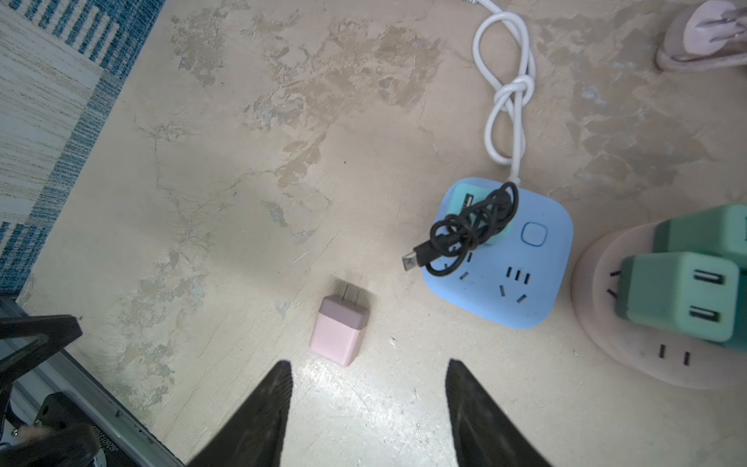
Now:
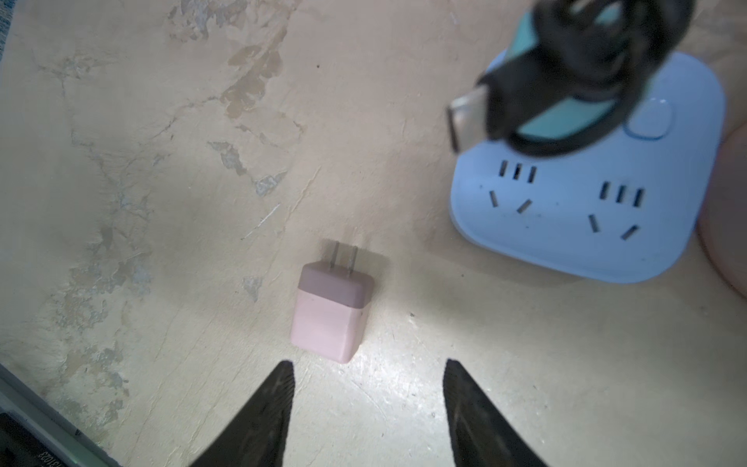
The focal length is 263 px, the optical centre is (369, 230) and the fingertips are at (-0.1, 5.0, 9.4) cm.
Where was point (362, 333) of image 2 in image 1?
[358, 349]
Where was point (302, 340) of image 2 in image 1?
[317, 349]
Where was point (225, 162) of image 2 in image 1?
[272, 216]
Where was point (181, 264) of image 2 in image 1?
[230, 286]
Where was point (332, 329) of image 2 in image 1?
[340, 343]
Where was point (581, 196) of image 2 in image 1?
[496, 274]
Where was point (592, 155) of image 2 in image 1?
[503, 250]
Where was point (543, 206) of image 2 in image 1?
[474, 277]
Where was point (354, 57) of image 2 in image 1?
[369, 160]
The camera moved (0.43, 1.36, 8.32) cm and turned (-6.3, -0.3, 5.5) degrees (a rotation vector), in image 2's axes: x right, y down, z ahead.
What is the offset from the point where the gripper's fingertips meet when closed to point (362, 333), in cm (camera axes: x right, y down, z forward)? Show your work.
Match in image 1: (358, 349)
Lens distortion: small, but non-square pixels can throw off triangulation
Depth ≈ 16.2 cm
Right of the camera ≈ -0.4 cm
Down from the camera ≈ 6.0 cm
From the fingertips = (right, down, depth) − fingertips = (-0.4, 6.0, 16.2) − (-0.1, 5.0, 9.4) = (-0.3, 1.0, 6.8) cm
Would the fingertips close on that exact spot? no
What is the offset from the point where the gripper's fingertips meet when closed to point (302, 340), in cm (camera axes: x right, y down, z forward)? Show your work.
Match in image 1: (317, 349)
Lens distortion: small
Corrected for the turn = (317, 349) rotated by (6.3, 0.3, -5.5) degrees = (330, 320)
Shift in x = 330 − 302 = 28 px
Pixels from centre = 330 − 369 = -39 px
Depth = (focal length × move right − pixels from centre × move ahead) / shift = (263 × 0.43 − (-39) × 8.32) / 28 = (113.09 − (-324.48)) / 28 = 437.57 / 28 = 15.6 cm
Right of the camera ≈ -4.0 cm
Down from the camera ≈ 6.1 cm
From the fingertips = (right, down, depth) − fingertips = (-4.0, 6.1, 15.6) − (-0.1, 5.0, 9.4) = (-3.9, 1.1, 6.2) cm
Would the fingertips close on that exact spot? no
